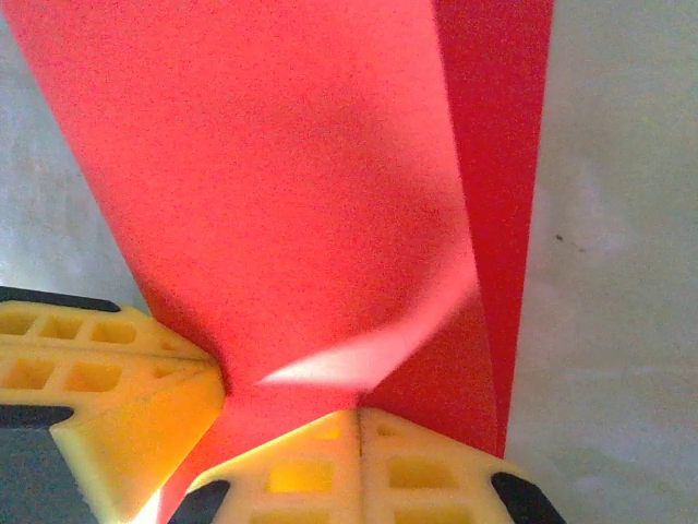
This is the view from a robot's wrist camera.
Of the two, the spot at pixel (123,229) and the paper at (263,186), the farther is the spot at pixel (123,229).
The distance from the camera to the spot at pixel (153,133) comes out to 4.1 inches.
Seen from the camera, the spot at pixel (572,167) lies at a depth of 2.4 inches.
Looking at the spot at pixel (341,70) and the spot at pixel (146,80), the camera sits closer to the spot at pixel (341,70).
Along the camera's viewing axis, the spot at pixel (629,299) is 2.4 inches out.
The camera is separated from the spot at pixel (570,322) by 2.6 inches.
In the real scene, the spot at pixel (629,299) and the paper at (263,186) are separated by 2.7 inches, point to point.
